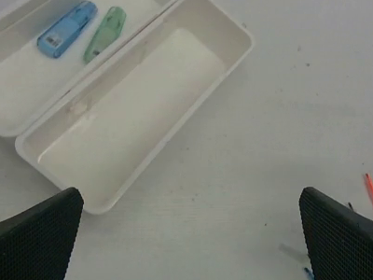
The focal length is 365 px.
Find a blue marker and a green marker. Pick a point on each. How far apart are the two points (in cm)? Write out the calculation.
Blue marker: pixel (68, 29), depth ≈ 39.3 cm
Green marker: pixel (105, 34), depth ≈ 40.4 cm
Gap in the image plane ≈ 3.7 cm
Depth gap = 40.4 − 39.3 = 1.1 cm
Distance = √(gap in the image plane² + depth gap²) = √(3.7² + 1.1²) = 3.9 cm
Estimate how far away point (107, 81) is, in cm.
37.4
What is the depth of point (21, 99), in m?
0.366
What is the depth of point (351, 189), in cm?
48.1
